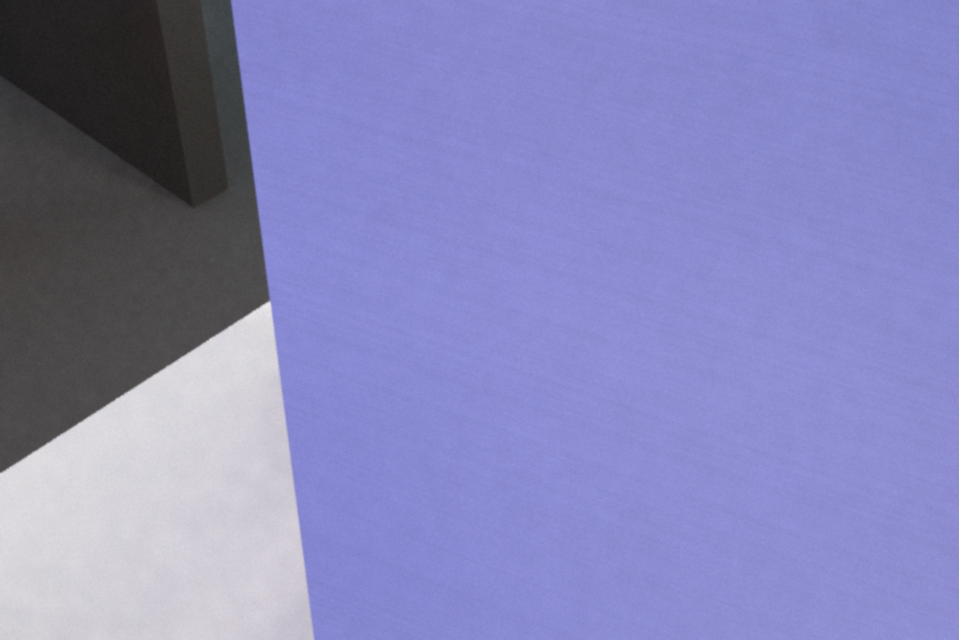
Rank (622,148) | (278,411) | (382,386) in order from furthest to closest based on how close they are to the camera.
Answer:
(278,411) → (382,386) → (622,148)

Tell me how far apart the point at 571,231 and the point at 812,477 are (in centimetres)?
7.7

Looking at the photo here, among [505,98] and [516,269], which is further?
[516,269]

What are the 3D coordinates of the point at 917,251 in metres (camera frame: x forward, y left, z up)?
(0.206, -0.078, 0.012)

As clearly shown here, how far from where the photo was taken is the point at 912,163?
0.642 ft

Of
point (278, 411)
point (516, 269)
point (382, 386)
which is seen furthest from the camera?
point (278, 411)

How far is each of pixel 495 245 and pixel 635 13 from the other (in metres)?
0.065

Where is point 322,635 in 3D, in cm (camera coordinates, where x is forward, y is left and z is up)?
(39.7, 5.4, -10.8)

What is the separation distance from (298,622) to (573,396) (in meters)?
0.339

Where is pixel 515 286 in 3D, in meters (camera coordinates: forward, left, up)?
(0.253, -0.008, 0.007)

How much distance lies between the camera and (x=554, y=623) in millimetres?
332

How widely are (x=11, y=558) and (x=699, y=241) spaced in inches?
18.65

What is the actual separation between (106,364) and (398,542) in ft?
4.535

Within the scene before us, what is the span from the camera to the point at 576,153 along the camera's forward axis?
223 millimetres

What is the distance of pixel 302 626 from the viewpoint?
1.836 feet

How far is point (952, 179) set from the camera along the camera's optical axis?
0.195 m

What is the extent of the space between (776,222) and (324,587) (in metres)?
0.219

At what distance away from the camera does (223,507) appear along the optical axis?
0.609m

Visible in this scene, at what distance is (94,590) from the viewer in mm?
571

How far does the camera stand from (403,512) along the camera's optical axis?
0.328m

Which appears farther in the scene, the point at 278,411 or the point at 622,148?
the point at 278,411

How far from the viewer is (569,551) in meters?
0.307

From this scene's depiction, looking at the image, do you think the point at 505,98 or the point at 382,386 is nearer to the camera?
the point at 505,98
